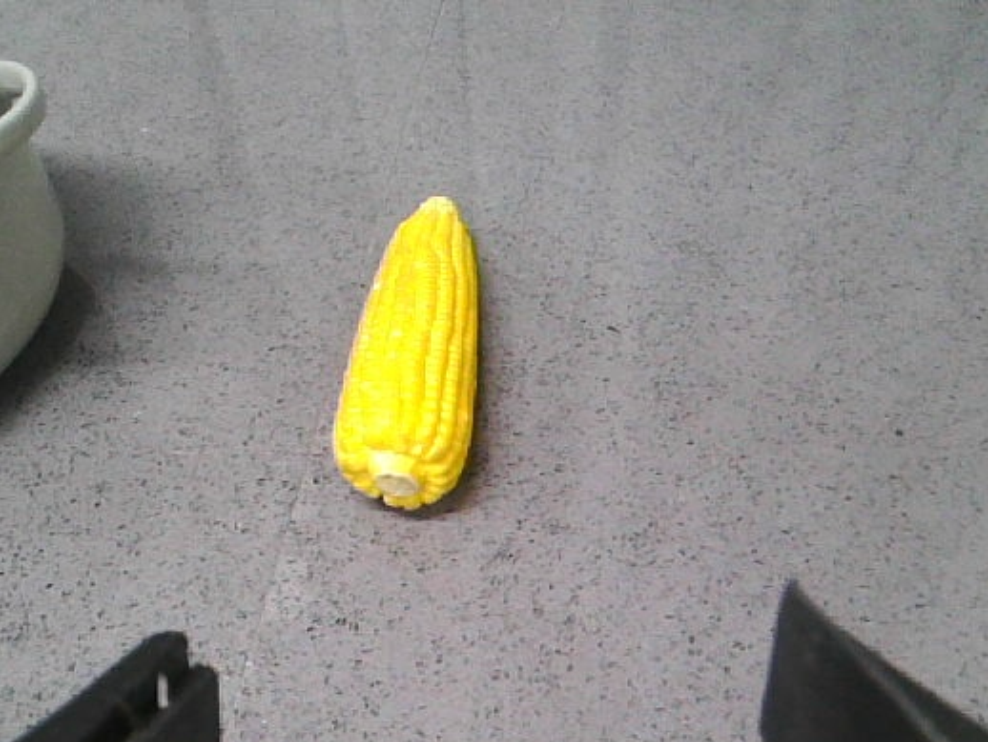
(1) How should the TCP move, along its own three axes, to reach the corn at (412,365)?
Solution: left 2.5 cm, down 2.8 cm, forward 24.3 cm
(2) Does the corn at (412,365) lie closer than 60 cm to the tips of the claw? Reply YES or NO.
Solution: YES
